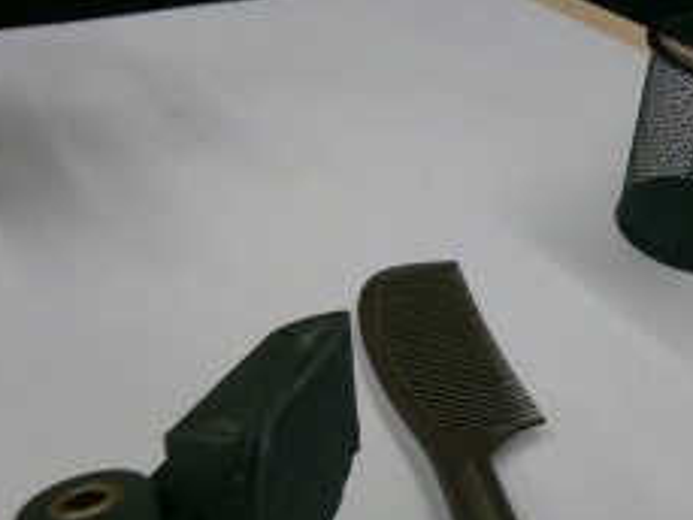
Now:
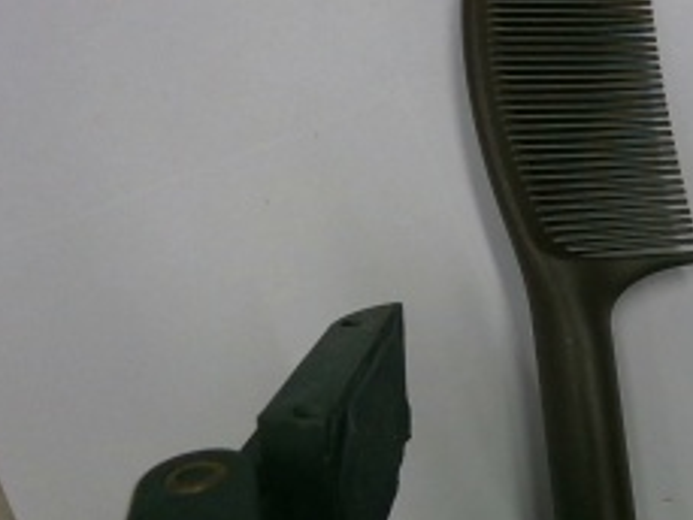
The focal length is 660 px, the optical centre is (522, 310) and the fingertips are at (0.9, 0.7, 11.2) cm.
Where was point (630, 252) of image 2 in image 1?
[497, 422]
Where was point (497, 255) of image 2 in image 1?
[407, 453]
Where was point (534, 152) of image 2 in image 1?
[419, 382]
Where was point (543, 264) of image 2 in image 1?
[437, 437]
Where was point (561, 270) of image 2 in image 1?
[450, 436]
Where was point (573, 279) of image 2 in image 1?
[459, 440]
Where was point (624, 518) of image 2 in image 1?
out of view
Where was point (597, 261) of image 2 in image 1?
[474, 428]
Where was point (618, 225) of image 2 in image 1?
[484, 410]
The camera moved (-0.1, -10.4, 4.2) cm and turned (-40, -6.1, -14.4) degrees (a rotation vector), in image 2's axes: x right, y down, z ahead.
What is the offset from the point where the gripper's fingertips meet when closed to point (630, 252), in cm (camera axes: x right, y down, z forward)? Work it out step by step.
Same point in image 1: (497, 422)
Lens distortion: small
Without the rotation = (497, 422) rotated by (40, 6.1, 14.4) degrees = (606, -73)
Parallax in y = -73 - 252 = -325 px
Pixels from centre = -73 - 310 = -383 px
Depth = (focal length · move down - pixels from centre · move ahead) / parallax = (660 · (-10.4) - (-383) · 4.2) / (-325) = (-6864 - (-1608.6)) / (-325) = -5255.4 / (-325) = 16.2 cm
Right of the camera = (x - centre x) · depth / focal length = (630 - 522) · 16.2 / 660 = 2.7 cm
Down from the camera = (y - centre y) · depth / focal length = (252 - 310) · 16.2 / 660 = -1.4 cm
Offset = (right, down, depth) - fingertips = (2.7, -1.4, 16.2) - (0.9, 0.7, 11.2) = (1.8, -2.1, 5.0) cm
Between the fingers? no
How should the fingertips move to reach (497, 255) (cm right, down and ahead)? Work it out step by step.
Same point in image 1: (407, 453)
Lens distortion: small
Without the rotation = (407, 453) rotated by (40, 6.1, 14.4) degrees = (501, -61)
Parallax in y = -61 - 255 = -316 px
Pixels from centre = -61 - 310 = -371 px
Depth = (focal length · move down - pixels from centre · move ahead) / parallax = (660 · (-10.4) - (-371) · 4.2) / (-316) = (-6864 - (-1558.2)) / (-316) = -5305.8 / (-316) = 16.8 cm
Right of the camera = (x - centre x) · depth / focal length = (497 - 522) · 16.8 / 660 = -0.6 cm
Down from the camera = (y - centre y) · depth / focal length = (255 - 310) · 16.8 / 660 = -1.4 cm
Offset = (right, down, depth) - fingertips = (-0.6, -1.4, 16.8) - (0.9, 0.7, 11.2) = (-1.5, -2.1, 5.6) cm
Between the fingers? no
